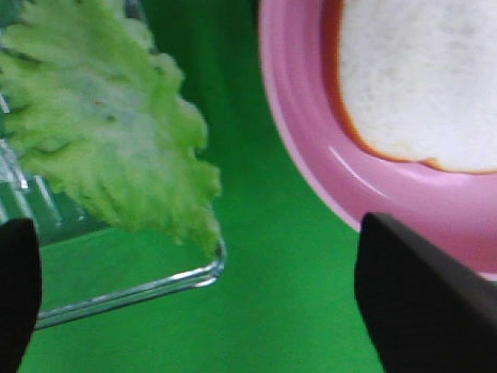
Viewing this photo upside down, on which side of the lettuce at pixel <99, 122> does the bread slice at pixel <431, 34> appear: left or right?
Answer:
Left
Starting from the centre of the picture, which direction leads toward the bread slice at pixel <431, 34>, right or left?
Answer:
Right
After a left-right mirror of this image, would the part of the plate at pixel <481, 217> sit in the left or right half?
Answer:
Left
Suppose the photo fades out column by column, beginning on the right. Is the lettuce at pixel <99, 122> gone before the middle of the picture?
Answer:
No
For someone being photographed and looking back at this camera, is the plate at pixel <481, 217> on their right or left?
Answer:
Left
